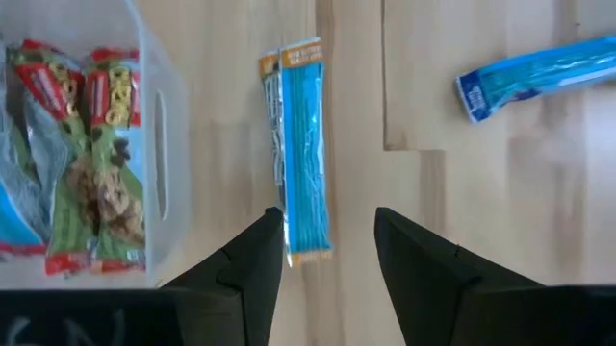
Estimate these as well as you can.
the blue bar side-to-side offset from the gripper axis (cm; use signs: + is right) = -1.2
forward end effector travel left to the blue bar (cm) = 8.3
